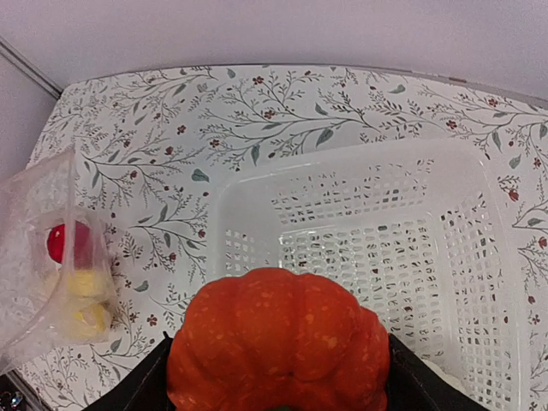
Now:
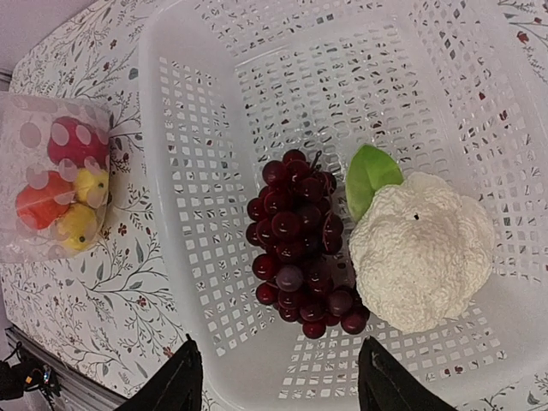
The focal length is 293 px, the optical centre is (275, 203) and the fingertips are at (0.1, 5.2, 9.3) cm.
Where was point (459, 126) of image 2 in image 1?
[460, 320]
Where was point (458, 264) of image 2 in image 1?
out of view
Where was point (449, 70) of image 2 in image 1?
[463, 271]
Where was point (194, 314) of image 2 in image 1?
out of view
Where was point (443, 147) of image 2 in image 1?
[443, 334]
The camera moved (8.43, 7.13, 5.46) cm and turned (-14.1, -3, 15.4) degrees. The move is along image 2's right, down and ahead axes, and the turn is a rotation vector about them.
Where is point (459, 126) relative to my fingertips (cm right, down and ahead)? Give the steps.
Same point in image 1: (460, 320)
Lens distortion: too large to triangulate
Estimated depth ≈ 20.9 cm
Right of the camera ≈ 15.7 cm
Down from the camera ≈ -6.6 cm
Offset = (right, down, depth) − fingertips = (15.7, -6.6, 20.9) − (0.1, 5.2, 9.3) = (15.6, -11.8, 11.6) cm
Is that point where the fingertips would close? no
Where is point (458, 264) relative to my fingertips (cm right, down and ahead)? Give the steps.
Same point in image 1: out of view, so can't triangulate
Estimated depth ≈ 15.4 cm
Right of the camera ≈ 11.3 cm
Down from the camera ≈ 3.7 cm
Offset = (right, down, depth) − fingertips = (11.3, 3.7, 15.4) − (0.1, 5.2, 9.3) = (11.2, -1.5, 6.1) cm
Is that point where the fingertips would close? no
